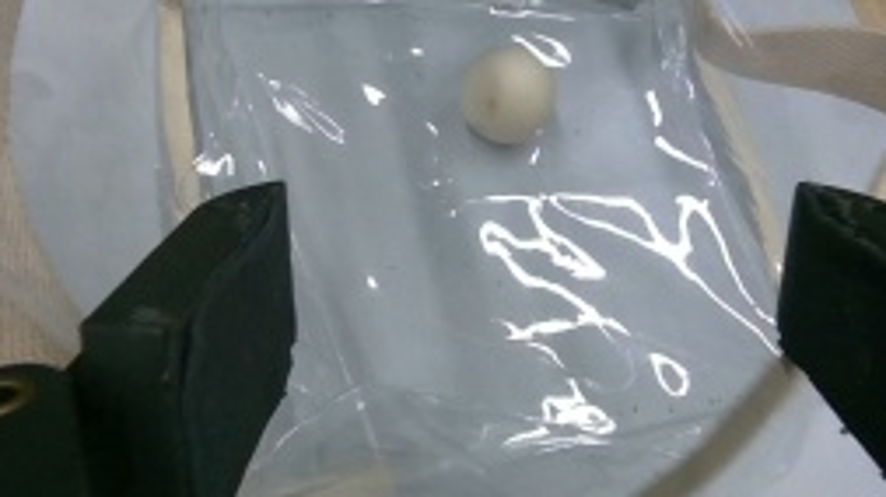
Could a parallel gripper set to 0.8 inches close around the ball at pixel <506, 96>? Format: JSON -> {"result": false}
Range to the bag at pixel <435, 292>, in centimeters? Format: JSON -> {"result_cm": 29.6}
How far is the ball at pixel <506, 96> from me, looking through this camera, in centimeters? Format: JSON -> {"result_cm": 33.7}
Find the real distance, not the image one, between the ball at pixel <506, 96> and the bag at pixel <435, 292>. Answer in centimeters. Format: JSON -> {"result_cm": 9.6}
